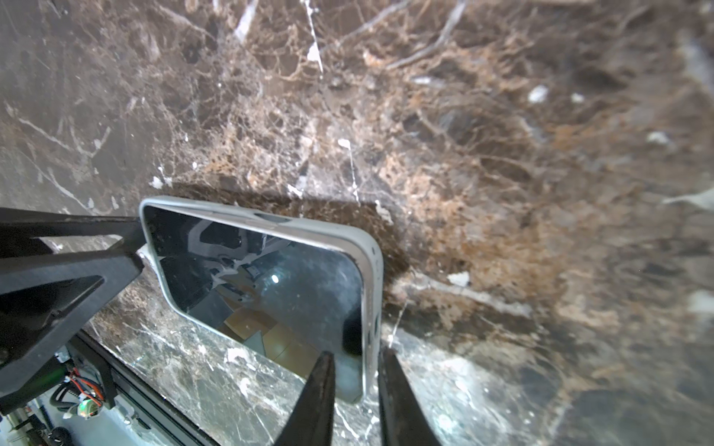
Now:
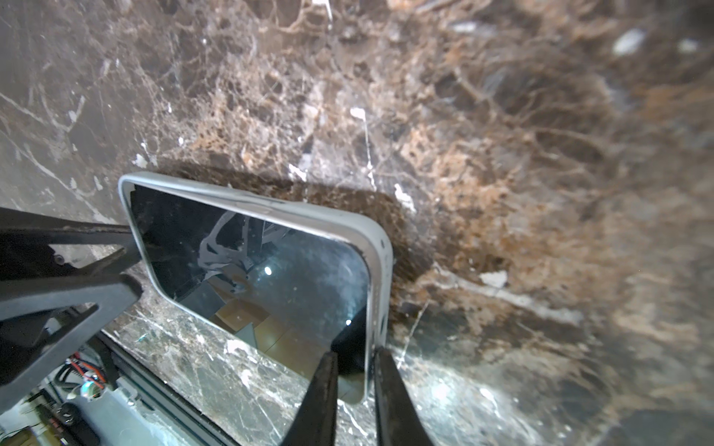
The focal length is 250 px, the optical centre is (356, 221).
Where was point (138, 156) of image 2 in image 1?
[155, 178]
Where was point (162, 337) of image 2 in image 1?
[164, 349]
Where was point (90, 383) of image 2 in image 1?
[88, 400]
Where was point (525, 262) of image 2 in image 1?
[482, 264]
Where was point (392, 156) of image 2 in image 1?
[372, 177]
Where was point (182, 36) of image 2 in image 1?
[200, 81]
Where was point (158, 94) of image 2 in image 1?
[177, 126]
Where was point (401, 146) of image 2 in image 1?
[379, 169]
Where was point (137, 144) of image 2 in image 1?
[155, 167]
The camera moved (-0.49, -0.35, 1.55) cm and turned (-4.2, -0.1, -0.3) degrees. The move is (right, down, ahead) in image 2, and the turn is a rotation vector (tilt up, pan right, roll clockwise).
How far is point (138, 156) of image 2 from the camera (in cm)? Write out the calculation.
In image 1: (155, 178)
Lens distortion: small
Corrected for the turn = (155, 178) rotated by (4.2, 0.1, 0.3) degrees = (153, 158)
Parallax in x = 153 - 138 = 15 px
Pixels from centre = 153 - 356 = -203 px
Depth = (focal length * move right - pixels from centre * move ahead) / parallax = (250 * (-0.49) - (-203) * 1.55) / 15 = (-122.5 - (-314.65)) / 15 = 192.15 / 15 = 12.8 cm
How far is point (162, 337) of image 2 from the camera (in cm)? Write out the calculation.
In image 1: (164, 349)
Lens distortion: small, but non-square pixels can throw off triangulation
Depth ≈ 20.8 cm
